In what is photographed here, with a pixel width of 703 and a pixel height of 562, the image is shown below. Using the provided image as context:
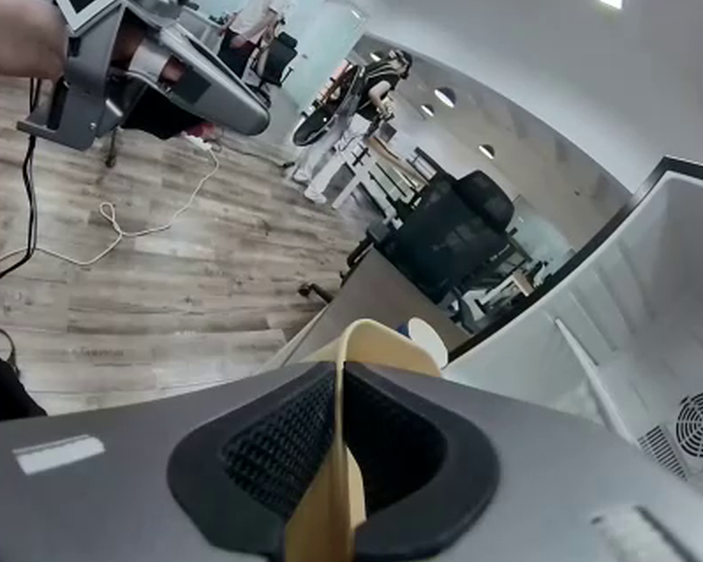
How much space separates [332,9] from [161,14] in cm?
513.5

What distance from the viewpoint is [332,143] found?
2257 millimetres

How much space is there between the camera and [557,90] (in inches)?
74.83

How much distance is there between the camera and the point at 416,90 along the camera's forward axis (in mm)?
3935

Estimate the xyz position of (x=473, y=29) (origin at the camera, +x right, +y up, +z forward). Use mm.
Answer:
(1577, 3007, 2210)

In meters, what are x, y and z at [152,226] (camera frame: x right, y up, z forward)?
(-0.966, 0.227, 1.087)

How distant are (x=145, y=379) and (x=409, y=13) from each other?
4.89 m

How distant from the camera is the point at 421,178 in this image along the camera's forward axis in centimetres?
264.1

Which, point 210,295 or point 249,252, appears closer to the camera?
point 210,295

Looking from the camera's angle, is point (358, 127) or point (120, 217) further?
point (358, 127)

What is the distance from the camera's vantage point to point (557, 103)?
6.377ft

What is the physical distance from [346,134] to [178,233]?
5.585 ft

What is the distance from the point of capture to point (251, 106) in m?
0.15

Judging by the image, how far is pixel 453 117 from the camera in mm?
3785

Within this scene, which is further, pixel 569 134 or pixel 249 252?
pixel 569 134

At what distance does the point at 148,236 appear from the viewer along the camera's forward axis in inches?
41.10

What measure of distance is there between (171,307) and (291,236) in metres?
1.02

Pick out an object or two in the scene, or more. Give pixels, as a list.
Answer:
- thin tan wall [328, 476]
